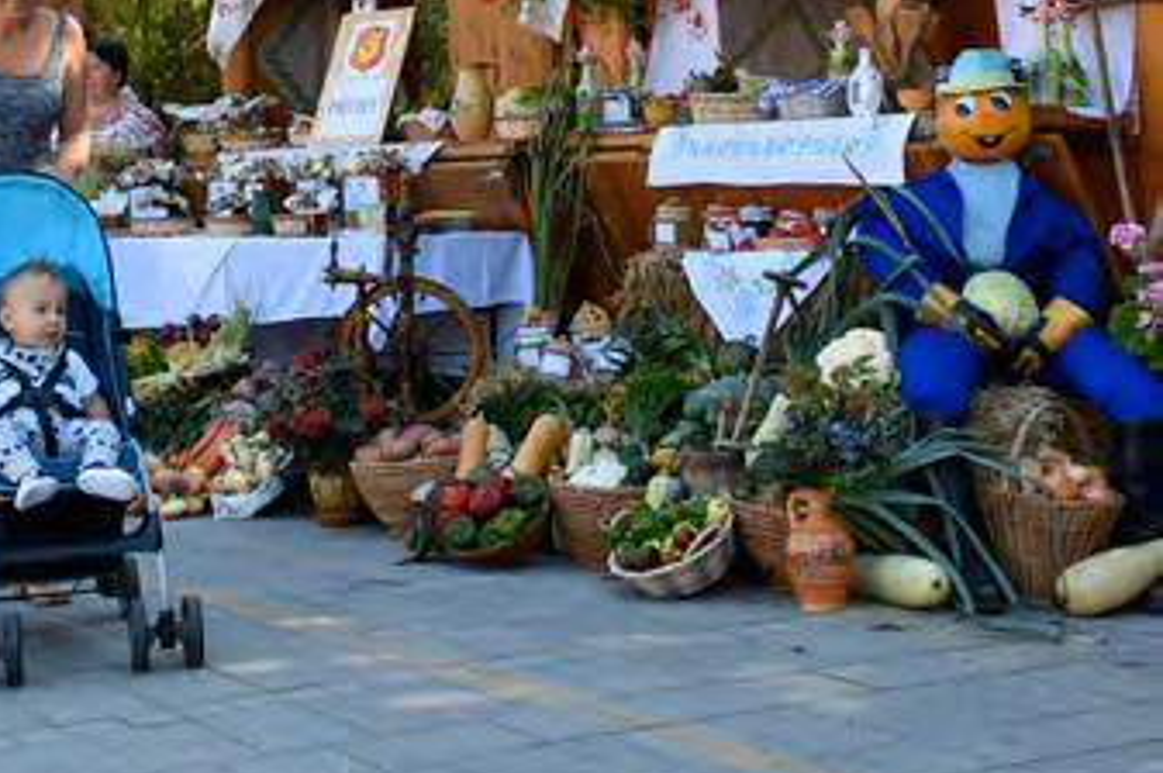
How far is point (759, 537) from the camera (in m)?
6.367
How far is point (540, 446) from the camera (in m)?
7.438
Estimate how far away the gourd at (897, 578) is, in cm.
614.8
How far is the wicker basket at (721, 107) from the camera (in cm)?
888.3
